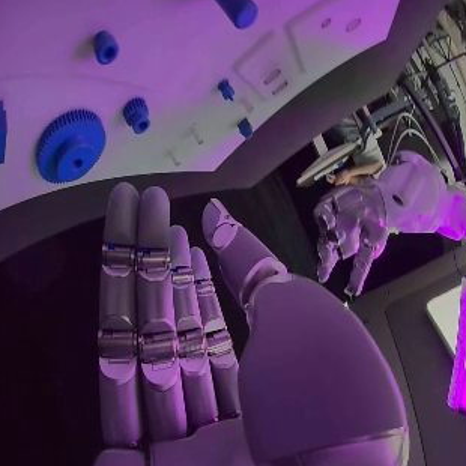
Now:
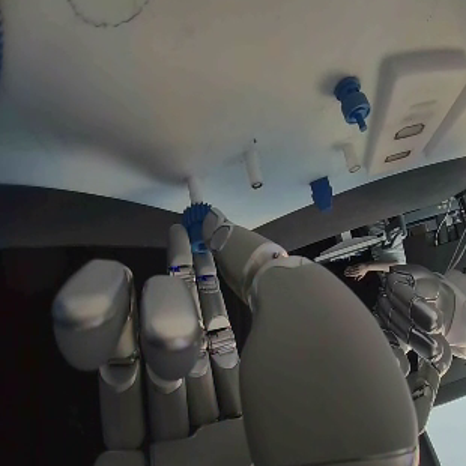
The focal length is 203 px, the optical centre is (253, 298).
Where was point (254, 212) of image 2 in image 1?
[212, 155]
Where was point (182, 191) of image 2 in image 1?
[168, 159]
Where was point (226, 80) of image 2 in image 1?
[174, 113]
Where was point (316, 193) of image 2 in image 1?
[243, 131]
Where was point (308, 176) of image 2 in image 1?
[234, 123]
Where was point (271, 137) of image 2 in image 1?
[201, 119]
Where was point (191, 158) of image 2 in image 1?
[169, 143]
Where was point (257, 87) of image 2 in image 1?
[186, 108]
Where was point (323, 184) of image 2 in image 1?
[245, 123]
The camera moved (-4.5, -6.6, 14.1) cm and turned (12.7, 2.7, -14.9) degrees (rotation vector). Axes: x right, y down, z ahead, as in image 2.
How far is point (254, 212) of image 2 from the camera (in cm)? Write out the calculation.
In image 1: (212, 155)
Lens distortion: too large to triangulate
Depth by eye ≈ 21.9 cm
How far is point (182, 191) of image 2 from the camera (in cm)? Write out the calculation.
In image 1: (168, 159)
Lens distortion: too large to triangulate
Depth by eye ≈ 13.3 cm
